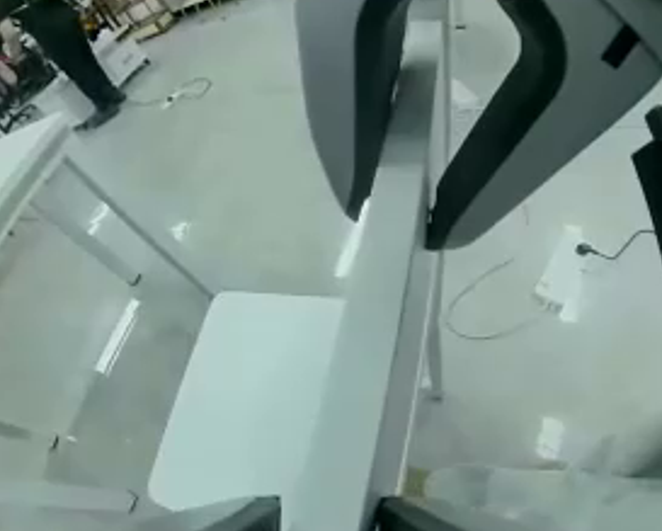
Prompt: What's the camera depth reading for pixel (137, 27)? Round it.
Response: 12 ft

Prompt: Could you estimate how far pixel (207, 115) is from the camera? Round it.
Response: 7 ft

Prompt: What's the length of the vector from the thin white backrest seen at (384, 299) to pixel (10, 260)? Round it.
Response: 10 ft

